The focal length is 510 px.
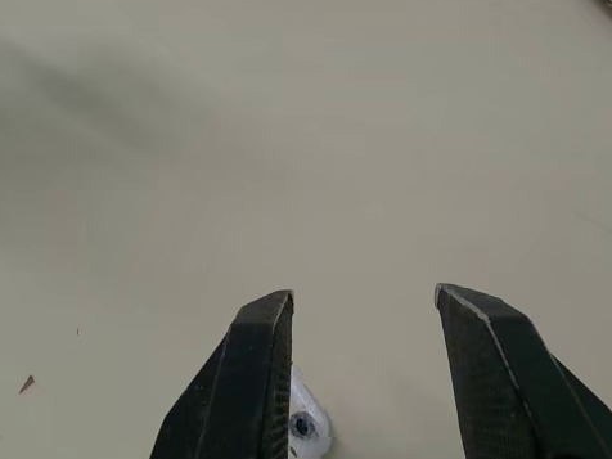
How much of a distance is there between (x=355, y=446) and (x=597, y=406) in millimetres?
98

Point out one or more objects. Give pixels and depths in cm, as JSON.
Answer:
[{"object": "earbud", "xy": [305, 421], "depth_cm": 15.4}]

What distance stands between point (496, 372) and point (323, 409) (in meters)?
0.099

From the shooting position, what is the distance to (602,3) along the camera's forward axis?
1.326 feet

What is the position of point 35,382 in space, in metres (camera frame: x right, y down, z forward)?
(-0.103, 0.059, 0.190)

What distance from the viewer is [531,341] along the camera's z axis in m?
0.069

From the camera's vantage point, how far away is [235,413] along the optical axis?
63 millimetres

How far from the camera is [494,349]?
6.9 cm

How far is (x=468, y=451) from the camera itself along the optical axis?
0.080 metres

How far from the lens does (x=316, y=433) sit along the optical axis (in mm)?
149

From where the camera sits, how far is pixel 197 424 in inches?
2.46

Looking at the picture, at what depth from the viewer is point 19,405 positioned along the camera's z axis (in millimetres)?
184

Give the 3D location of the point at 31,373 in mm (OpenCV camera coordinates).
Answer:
(-106, 56, 193)
